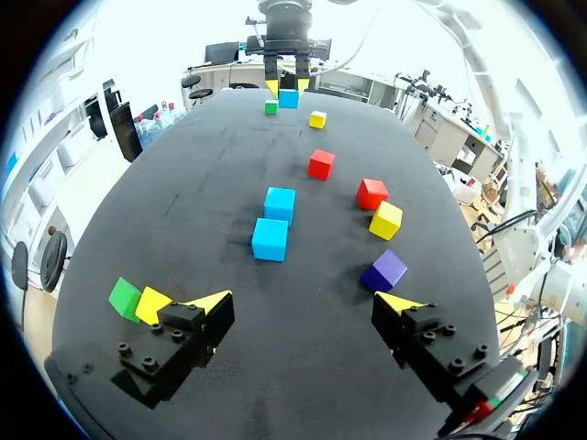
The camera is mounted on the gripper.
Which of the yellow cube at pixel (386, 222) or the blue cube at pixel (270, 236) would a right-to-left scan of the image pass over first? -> the yellow cube
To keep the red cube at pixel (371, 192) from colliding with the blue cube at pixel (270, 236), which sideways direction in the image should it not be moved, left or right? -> left
